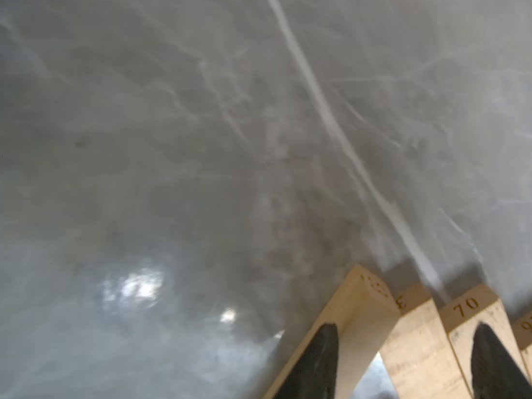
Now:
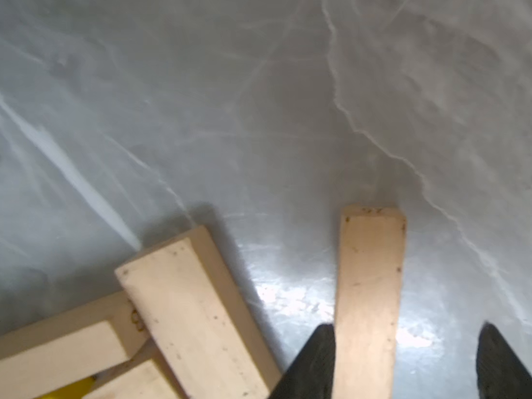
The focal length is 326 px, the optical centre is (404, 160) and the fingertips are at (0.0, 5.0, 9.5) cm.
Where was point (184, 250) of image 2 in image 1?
[498, 310]
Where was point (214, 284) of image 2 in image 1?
[514, 336]
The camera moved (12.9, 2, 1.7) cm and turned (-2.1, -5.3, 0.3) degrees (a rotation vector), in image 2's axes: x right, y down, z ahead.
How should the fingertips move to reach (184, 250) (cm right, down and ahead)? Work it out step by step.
Match in image 1: (498, 310)
Lens distortion: small
Corrected for the turn = (498, 310) rotated by (2.1, 5.3, -0.3) degrees = (531, 300)
Shift in x = 531 - 184 = 347 px
Pixels from centre = 531 - 404 = 127 px
Depth = (focal length · move right - pixels from centre · move ahead) / shift = (326 · 12.9 - 127 · 1.7) / 347 = (4205.4 - 215.9) / 347 = 3989.5 / 347 = 11.5 cm
Right of the camera ≈ -7.8 cm
Down from the camera ≈ 3.0 cm
Offset = (right, down, depth) - fingertips = (-7.8, 3.0, 11.5) - (0.0, 5.0, 9.5) = (-7.8, -2.0, 2.0) cm
Would the fingertips close on that exact spot? no
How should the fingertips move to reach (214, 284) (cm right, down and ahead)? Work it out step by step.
Match in image 1: (514, 336)
Lens distortion: small
Corrected for the turn = (514, 336) rotated by (2.1, 5.3, -0.3) degrees = (547, 326)
Shift in x = 547 - 214 = 333 px
Pixels from centre = 547 - 404 = 143 px
Depth = (focal length · move right - pixels from centre · move ahead) / shift = (326 · 12.9 - 143 · 1.7) / 333 = (4205.4 - 243.1) / 333 = 3962.3 / 333 = 11.9 cm
Right of the camera ≈ -6.9 cm
Down from the camera ≈ 4.2 cm
Offset = (right, down, depth) - fingertips = (-6.9, 4.2, 11.9) - (0.0, 5.0, 9.5) = (-6.9, -0.8, 2.4) cm
Would the fingertips close on that exact spot? no
